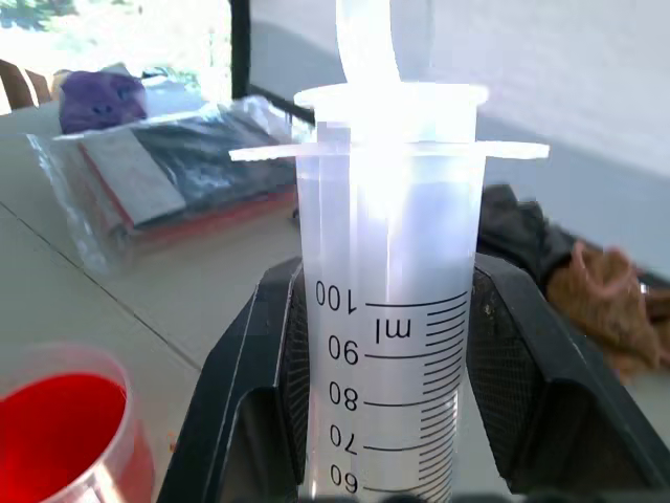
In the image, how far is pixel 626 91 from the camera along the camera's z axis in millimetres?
577

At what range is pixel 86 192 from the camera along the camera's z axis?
1.491 feet

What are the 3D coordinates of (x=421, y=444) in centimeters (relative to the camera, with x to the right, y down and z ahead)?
(1.8, 3.8, 8.1)

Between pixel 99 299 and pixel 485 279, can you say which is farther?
pixel 99 299

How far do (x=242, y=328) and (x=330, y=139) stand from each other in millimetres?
35

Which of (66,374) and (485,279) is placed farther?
(66,374)

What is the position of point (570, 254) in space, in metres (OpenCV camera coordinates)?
(0.264, 0.005, 0.456)

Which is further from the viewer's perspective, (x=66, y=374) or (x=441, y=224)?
(x=66, y=374)

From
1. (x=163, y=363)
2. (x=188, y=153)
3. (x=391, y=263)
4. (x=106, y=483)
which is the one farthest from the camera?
(x=188, y=153)

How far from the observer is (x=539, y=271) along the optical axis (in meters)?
0.446

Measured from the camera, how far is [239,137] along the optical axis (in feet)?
1.801

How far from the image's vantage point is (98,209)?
0.439 meters

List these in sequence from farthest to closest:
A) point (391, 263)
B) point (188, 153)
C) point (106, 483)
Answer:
point (188, 153) > point (106, 483) > point (391, 263)

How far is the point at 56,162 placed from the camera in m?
0.487

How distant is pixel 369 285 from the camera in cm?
7.1

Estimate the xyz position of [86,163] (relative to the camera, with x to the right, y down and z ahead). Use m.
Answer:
(-0.276, -0.097, 0.465)

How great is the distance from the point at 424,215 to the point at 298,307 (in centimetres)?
2.9

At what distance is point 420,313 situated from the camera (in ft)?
0.235

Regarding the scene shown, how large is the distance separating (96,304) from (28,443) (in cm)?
18.8

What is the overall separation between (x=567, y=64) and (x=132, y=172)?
615mm

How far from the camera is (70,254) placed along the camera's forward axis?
43.4cm

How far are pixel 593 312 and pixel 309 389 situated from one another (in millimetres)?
440

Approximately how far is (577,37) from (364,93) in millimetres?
682
